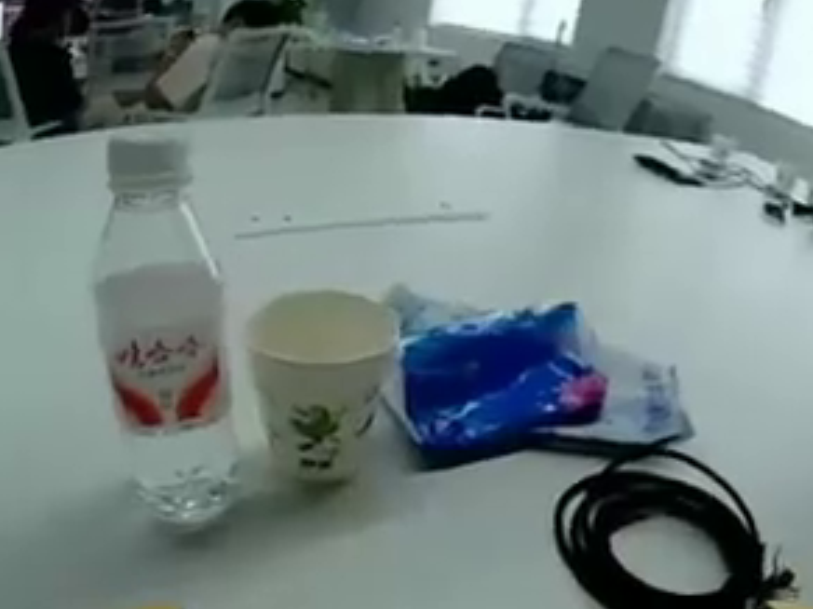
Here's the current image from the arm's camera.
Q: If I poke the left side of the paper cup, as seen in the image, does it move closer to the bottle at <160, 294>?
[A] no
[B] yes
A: [A]
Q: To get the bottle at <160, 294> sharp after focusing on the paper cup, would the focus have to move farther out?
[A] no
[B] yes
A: [A]
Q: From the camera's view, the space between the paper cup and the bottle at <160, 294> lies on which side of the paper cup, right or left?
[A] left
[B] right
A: [A]
